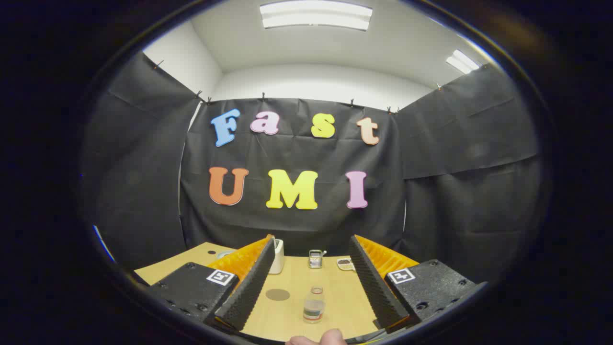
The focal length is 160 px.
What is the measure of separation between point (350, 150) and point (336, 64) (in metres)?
1.854

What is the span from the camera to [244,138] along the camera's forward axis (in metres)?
1.159

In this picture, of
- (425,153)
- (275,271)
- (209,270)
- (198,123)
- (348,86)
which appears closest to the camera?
(209,270)

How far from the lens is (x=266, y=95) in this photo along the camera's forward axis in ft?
4.388

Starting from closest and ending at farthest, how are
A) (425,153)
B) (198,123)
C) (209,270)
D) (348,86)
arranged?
(209,270) → (425,153) → (198,123) → (348,86)

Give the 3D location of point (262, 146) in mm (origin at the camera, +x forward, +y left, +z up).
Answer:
(1145, 370, 283)

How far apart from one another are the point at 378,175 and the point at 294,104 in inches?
39.90

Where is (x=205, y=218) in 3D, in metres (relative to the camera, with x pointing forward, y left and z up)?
(0.952, 0.789, -0.345)

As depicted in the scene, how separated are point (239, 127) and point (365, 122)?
1099 millimetres

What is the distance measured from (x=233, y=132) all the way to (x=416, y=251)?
1809 mm

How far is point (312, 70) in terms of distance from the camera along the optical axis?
1686mm

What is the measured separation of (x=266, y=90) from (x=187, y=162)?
1.282 metres

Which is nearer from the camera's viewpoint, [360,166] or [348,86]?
[360,166]

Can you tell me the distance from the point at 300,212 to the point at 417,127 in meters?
1.223

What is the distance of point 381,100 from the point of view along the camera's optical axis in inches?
60.96

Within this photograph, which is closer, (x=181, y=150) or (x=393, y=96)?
(x=181, y=150)

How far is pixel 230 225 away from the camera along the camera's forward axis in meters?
0.956

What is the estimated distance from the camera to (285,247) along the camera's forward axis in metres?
0.944

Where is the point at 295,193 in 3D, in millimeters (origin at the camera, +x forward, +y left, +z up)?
(1048, 102, -114)

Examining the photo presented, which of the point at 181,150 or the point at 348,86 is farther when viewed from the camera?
the point at 348,86

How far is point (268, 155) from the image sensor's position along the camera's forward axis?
1126mm

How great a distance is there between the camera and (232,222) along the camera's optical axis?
3.168 feet

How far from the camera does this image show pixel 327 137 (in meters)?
1.196
